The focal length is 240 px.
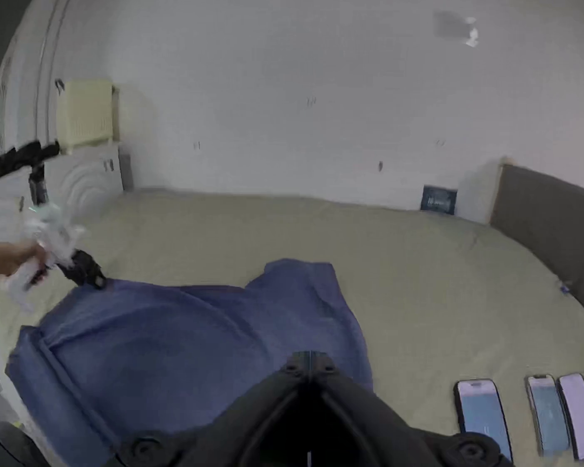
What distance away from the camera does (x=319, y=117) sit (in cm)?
100.6

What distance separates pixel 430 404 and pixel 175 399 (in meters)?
0.303

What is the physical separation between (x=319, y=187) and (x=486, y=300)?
2.899 feet

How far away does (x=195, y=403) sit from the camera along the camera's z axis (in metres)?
0.197

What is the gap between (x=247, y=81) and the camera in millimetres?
1020

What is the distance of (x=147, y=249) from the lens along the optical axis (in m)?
0.575

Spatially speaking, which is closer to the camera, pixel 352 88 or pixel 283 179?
pixel 352 88

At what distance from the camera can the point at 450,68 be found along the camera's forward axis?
748 mm

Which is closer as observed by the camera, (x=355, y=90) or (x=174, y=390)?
(x=174, y=390)

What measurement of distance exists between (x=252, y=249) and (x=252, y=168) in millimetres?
708

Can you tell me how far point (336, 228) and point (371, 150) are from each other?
1.676 feet

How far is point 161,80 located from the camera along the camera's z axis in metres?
1.117

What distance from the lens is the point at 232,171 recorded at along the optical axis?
1.211m

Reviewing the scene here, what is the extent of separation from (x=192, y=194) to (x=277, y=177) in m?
0.448

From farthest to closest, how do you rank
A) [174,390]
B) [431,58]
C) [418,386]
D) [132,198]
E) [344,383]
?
1. [132,198]
2. [431,58]
3. [418,386]
4. [174,390]
5. [344,383]

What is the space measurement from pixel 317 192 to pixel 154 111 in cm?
113.7

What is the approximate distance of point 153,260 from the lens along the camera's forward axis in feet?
1.711

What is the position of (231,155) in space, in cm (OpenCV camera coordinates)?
(-31.9, -40.7, 118.0)

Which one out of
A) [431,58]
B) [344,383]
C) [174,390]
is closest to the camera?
[344,383]

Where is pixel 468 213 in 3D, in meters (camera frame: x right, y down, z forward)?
(0.863, -0.116, 0.950)

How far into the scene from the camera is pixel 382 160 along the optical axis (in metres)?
1.002

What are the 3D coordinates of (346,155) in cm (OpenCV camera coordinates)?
(24.8, -36.6, 103.8)

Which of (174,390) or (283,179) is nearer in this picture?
(174,390)
